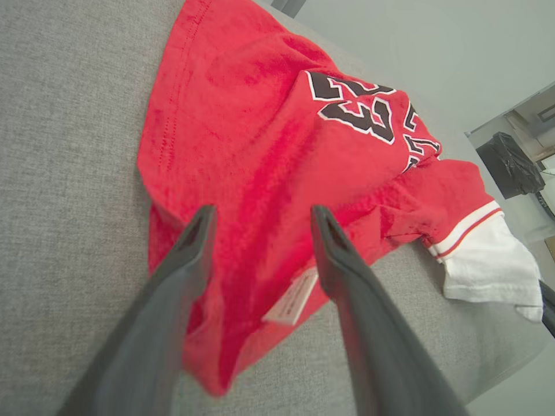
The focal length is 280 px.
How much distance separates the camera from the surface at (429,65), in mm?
880
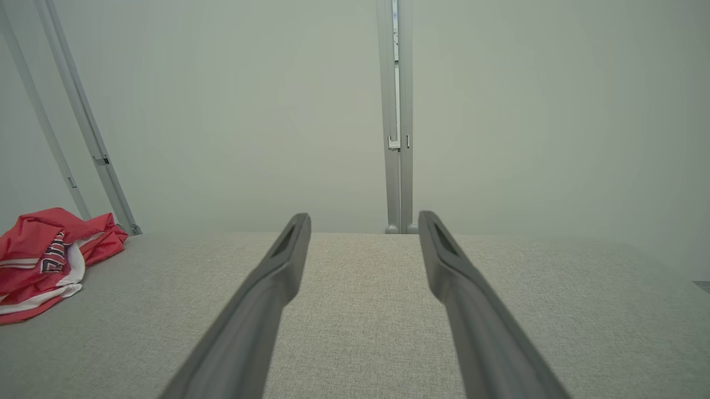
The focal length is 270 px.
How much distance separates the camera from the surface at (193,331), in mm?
314
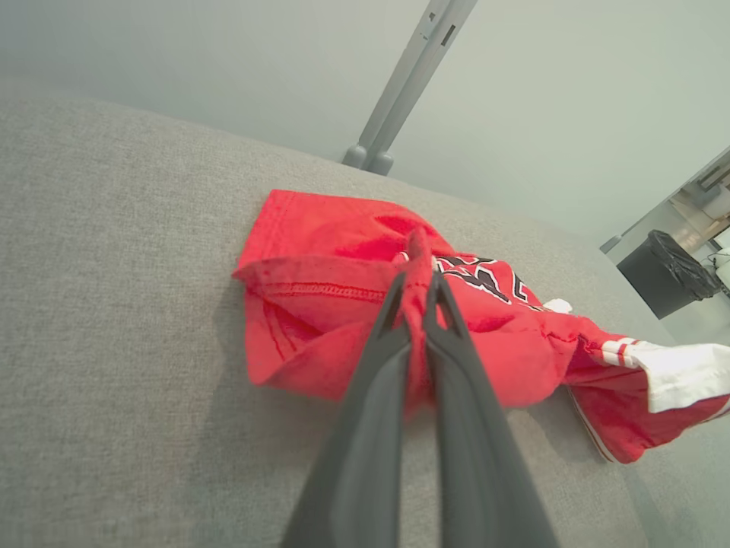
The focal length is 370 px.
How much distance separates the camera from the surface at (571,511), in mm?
255
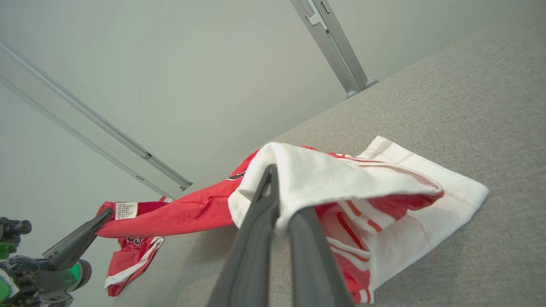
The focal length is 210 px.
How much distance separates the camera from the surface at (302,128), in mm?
435
